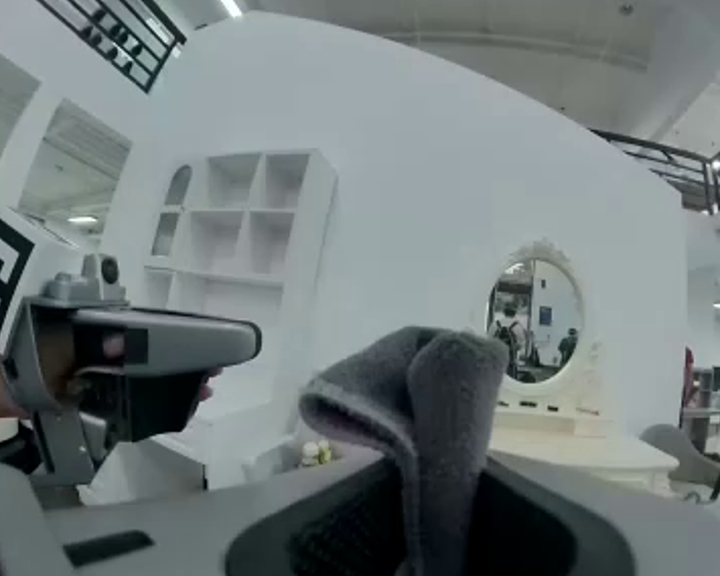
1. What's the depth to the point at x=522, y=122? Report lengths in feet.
4.4
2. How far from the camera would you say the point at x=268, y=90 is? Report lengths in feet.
6.2
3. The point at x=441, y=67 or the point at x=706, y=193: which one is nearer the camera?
point at x=441, y=67
